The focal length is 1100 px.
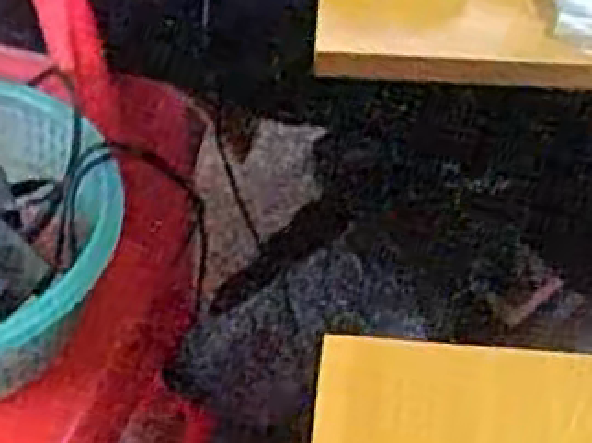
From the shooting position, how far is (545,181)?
805 millimetres

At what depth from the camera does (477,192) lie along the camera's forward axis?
82.5 cm

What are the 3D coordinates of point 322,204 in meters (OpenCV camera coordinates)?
(0.021, -0.012, 0.843)

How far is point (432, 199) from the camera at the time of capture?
2.730ft

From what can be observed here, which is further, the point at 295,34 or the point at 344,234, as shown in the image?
the point at 344,234

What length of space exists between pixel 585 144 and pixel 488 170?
0.074 meters

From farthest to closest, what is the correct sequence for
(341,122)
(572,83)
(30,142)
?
(341,122)
(30,142)
(572,83)

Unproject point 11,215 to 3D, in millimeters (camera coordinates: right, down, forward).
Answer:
(-172, -3, 681)

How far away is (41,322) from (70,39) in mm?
240

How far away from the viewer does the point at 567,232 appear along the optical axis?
0.833 m

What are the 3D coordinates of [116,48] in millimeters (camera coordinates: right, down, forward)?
(-126, -121, 795)

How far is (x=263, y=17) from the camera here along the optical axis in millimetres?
765

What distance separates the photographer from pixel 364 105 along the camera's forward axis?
0.787 metres

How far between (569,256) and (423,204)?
12.2 cm

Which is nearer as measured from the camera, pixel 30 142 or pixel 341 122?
pixel 30 142

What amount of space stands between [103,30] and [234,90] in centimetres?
9.9

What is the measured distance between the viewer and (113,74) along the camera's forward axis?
0.803m

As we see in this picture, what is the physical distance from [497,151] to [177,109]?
0.768 ft

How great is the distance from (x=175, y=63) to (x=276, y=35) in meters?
0.078

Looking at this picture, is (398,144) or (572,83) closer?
(572,83)

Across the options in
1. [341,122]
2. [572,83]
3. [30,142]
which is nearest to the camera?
[572,83]

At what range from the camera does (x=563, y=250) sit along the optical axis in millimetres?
845

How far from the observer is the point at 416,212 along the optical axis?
84.1 centimetres
